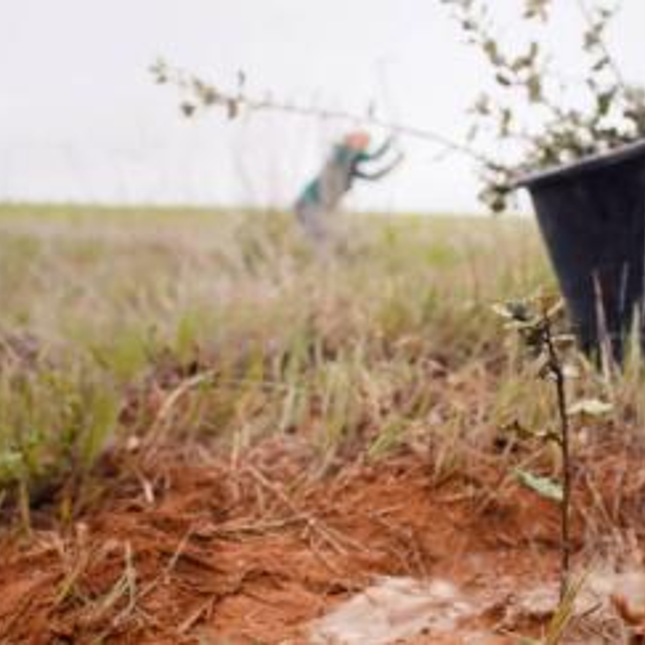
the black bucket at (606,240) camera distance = 1.98 meters
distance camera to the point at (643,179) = 1.93 meters
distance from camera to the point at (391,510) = 1.65 meters
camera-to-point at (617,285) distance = 2.00 meters
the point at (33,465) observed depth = 1.79 meters
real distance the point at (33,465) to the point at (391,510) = 0.46 meters
